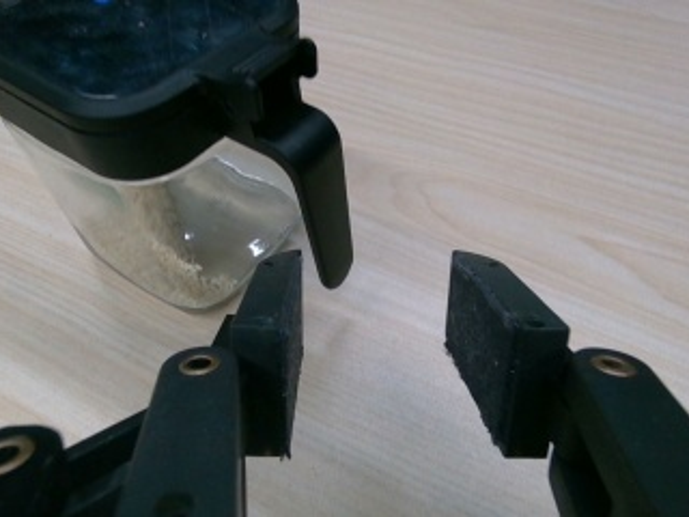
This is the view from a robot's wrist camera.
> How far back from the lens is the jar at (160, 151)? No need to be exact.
0.11 meters
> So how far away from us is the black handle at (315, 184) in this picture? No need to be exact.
0.12 meters
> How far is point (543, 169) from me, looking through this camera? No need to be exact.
0.22 meters
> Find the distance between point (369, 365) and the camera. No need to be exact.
0.16 meters
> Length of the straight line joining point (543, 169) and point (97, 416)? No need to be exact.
0.21 meters
